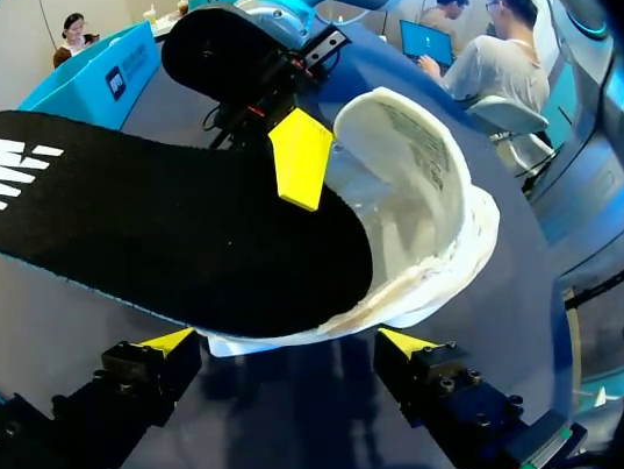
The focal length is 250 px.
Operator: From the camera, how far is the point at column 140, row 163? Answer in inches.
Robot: 2.6
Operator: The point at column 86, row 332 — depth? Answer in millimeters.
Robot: 151
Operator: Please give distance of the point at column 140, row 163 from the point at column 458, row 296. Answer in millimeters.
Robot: 262
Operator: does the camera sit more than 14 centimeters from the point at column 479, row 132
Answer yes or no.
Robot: yes
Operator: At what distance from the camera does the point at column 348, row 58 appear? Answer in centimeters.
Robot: 44.0
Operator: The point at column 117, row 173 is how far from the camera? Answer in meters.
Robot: 0.060
